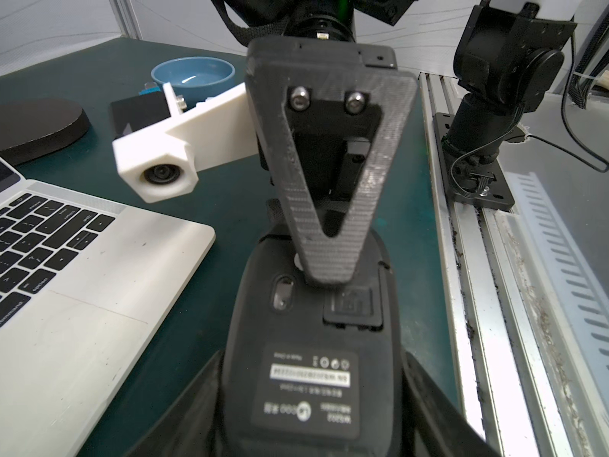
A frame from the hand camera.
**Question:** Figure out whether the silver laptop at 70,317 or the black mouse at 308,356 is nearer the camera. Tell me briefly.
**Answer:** It's the black mouse.

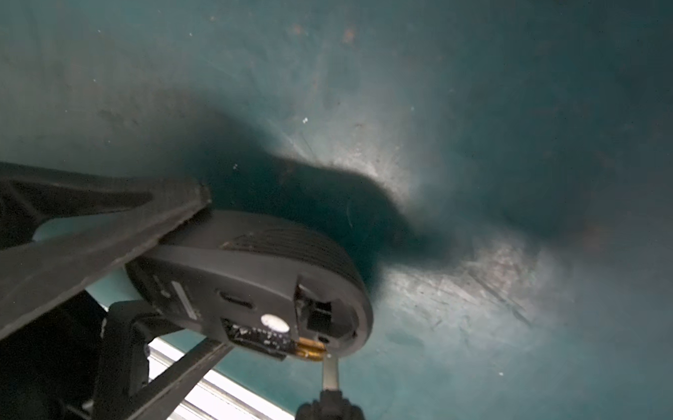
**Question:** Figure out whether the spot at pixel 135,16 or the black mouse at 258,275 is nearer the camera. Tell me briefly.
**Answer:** It's the black mouse at 258,275.

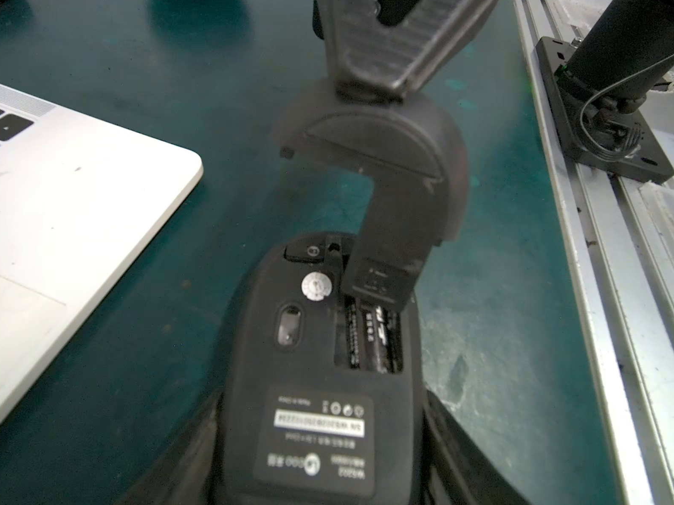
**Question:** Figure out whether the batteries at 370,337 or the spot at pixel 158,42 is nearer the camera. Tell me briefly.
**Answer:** It's the batteries at 370,337.

